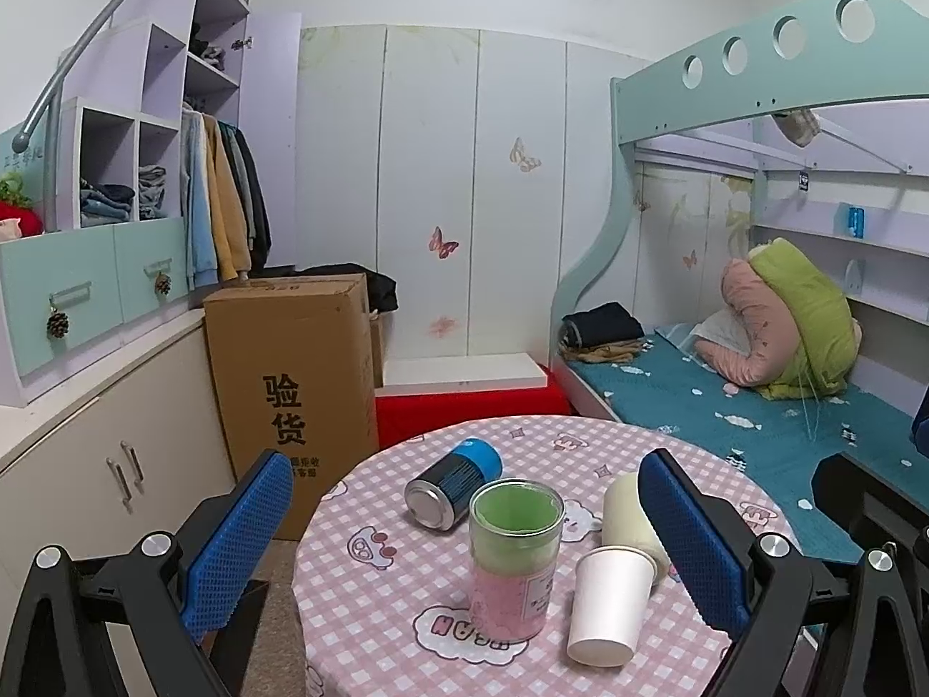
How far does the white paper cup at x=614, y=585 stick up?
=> about 6.5 cm
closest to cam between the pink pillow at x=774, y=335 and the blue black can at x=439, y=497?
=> the blue black can
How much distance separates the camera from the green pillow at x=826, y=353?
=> about 118.6 cm
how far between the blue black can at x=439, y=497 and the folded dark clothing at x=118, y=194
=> about 102.2 cm
